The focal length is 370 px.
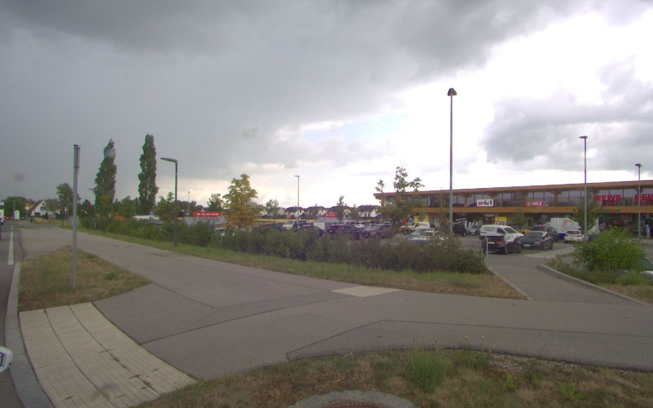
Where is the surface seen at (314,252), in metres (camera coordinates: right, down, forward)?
(-0.48, 1.94, 15.35)

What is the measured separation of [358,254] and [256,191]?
46.2 ft

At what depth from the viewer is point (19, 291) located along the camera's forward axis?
6711mm

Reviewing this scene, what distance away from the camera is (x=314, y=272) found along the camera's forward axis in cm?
941

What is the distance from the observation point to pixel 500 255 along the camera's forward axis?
25809mm

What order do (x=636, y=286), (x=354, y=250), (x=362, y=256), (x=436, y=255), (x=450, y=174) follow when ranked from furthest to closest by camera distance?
(x=450, y=174), (x=354, y=250), (x=362, y=256), (x=436, y=255), (x=636, y=286)

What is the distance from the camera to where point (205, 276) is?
28.6 feet

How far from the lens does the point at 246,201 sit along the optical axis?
78.4ft

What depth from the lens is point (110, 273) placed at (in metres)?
9.07

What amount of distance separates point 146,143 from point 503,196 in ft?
234

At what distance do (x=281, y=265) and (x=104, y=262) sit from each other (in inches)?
212

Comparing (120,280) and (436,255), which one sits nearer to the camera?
(120,280)

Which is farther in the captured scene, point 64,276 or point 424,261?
point 424,261

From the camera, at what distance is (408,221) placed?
15061mm

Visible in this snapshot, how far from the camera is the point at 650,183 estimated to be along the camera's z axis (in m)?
52.5

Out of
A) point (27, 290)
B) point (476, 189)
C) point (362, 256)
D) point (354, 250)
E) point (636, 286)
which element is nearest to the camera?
point (27, 290)

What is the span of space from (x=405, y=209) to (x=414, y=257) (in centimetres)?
403

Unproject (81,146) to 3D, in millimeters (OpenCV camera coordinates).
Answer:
(-4477, -1014, 6873)

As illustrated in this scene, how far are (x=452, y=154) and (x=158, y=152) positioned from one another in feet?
236

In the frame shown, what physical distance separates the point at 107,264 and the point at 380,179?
9.49 m

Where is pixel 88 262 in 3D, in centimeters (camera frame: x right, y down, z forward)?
(-701, 166, 1107)

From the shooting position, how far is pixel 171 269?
9.95 meters

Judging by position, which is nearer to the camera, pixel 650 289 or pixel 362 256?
pixel 650 289
